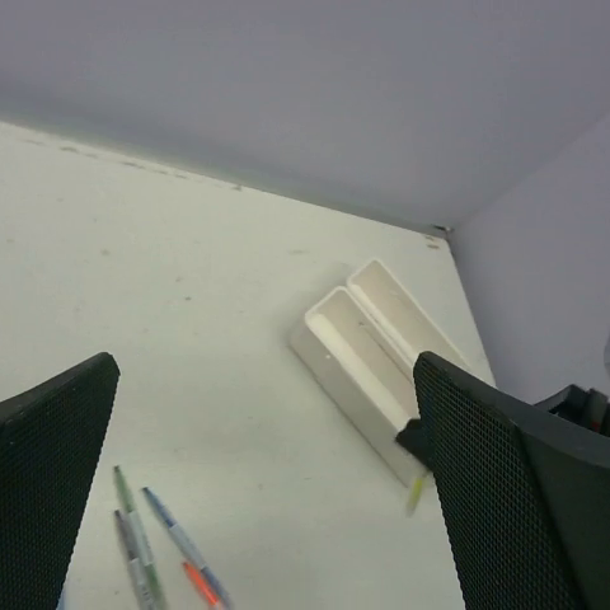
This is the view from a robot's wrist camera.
Prompt: Measure the sideways offset of the green pen near (136, 528) from the jaws.
A) left: 12.9 cm B) right: 12.9 cm
Response: A

Prompt: Measure the sideways offset of the orange pen near (196, 577) from the jaws.
A) right: 7.6 cm B) left: 7.6 cm
Response: B

Prompt: Along the approach direction, how far is the green pen near (136, 528) past the fingertips?
A) 25.2 cm B) 7.0 cm C) 13.3 cm
Response: B

Prompt: In the approach direction, what's the distance between the fingertips and the orange pen near (196, 577)?
A) 2.3 cm B) 3.8 cm
Response: B

